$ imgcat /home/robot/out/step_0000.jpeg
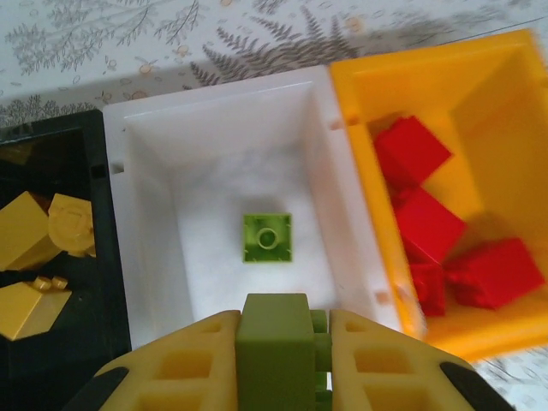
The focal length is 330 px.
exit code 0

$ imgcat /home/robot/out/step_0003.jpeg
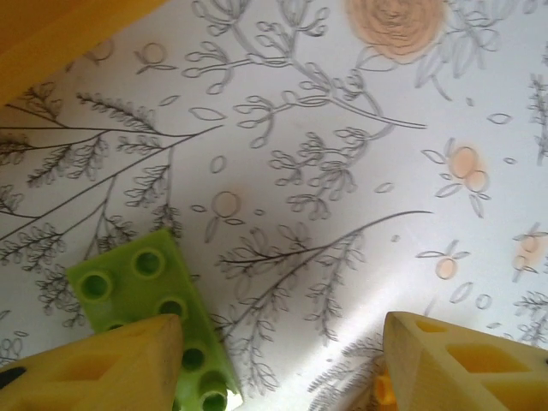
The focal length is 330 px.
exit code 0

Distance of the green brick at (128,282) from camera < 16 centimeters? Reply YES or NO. YES.
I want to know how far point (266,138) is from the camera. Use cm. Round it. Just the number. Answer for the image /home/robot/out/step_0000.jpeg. 23
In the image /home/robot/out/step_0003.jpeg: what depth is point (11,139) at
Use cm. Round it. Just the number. 10
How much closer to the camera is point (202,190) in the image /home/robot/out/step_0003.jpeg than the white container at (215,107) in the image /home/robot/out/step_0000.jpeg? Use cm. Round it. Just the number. 6
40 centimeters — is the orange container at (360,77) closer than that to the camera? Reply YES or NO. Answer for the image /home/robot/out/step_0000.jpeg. YES.
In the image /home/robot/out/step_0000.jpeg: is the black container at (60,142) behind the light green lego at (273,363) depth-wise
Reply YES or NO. YES.
